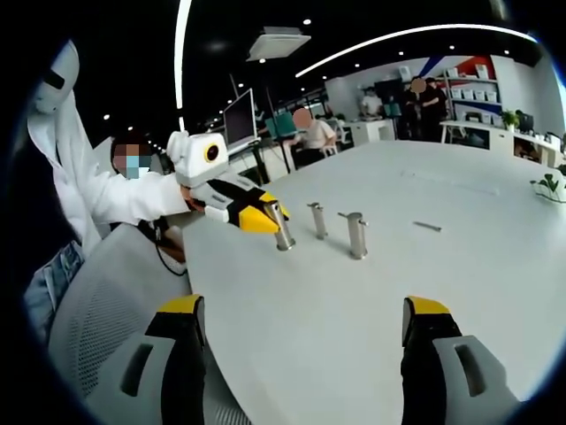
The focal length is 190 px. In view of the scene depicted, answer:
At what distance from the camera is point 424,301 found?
0.08 meters

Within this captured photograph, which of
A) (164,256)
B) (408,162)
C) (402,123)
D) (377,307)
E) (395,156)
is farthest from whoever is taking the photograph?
(402,123)

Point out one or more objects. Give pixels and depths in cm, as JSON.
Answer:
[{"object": "desk", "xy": [276, 165], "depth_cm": 222.3}]

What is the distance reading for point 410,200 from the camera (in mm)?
338

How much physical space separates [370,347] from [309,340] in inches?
2.44

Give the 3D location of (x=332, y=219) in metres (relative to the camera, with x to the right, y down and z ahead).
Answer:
(0.077, 0.004, 0.363)

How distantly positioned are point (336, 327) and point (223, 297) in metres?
0.17

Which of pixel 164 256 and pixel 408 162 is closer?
pixel 164 256

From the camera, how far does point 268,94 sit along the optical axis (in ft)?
5.68

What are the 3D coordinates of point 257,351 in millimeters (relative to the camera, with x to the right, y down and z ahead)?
(-38, 143, 160)

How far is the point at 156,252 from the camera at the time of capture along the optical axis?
30.4 cm

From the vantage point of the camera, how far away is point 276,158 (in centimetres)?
219.3

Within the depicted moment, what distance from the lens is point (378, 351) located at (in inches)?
5.05

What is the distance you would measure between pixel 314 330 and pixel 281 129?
2024 millimetres

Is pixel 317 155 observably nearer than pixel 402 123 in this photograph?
Yes

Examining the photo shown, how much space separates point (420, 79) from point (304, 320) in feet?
14.71

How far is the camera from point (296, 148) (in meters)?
2.51

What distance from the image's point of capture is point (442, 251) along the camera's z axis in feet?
0.66
